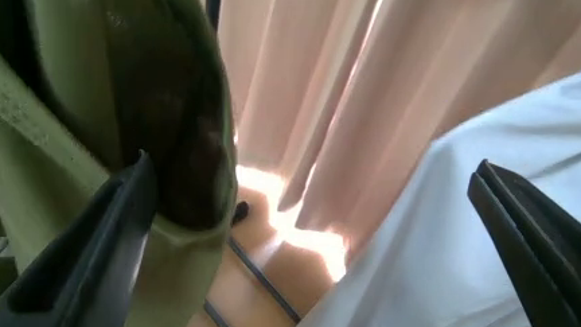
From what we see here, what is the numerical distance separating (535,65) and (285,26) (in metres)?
0.433

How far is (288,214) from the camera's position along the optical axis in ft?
3.734

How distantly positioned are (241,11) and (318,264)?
1.986 ft

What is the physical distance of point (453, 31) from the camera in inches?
26.02

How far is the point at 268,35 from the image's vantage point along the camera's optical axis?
0.868 m

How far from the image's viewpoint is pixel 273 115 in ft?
3.256

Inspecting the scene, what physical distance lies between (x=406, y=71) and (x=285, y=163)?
1.413 ft

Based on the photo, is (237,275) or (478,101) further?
(237,275)

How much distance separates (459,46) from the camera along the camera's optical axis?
2.163 ft

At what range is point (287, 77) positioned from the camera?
0.908 m

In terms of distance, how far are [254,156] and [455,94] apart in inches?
22.00

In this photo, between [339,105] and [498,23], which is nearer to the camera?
[498,23]

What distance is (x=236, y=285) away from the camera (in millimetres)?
1009

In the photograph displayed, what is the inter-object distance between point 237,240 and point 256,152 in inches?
8.79

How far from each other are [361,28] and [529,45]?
0.261 m

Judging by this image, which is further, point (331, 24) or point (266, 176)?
point (266, 176)

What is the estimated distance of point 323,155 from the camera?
0.943 metres

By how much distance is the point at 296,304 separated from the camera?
100.8 cm

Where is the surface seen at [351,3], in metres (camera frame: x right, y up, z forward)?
(0.100, 0.263, 0.742)

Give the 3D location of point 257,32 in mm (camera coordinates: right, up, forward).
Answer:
(-68, 263, 904)

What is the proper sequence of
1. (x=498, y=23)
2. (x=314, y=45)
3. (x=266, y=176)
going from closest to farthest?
(x=498, y=23)
(x=314, y=45)
(x=266, y=176)

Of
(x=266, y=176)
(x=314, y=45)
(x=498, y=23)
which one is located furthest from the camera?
(x=266, y=176)

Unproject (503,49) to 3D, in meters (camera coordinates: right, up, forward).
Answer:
(0.288, 0.154, 0.606)
